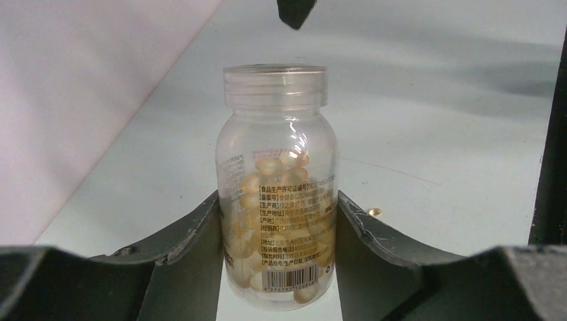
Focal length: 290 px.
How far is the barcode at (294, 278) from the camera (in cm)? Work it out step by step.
True span ≈ 2.2 cm
Endpoints: (262, 282), (317, 276)
Span in pixels = √((317 − 262)² + (282 − 276)²) = 55 px
Distance from the camera = focal length × true span ÷ span in pixels = 290 × 2.2 ÷ 55 = 11.6 cm
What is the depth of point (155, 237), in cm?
8.8
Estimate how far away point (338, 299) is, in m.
0.333
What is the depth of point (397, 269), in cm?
6.0
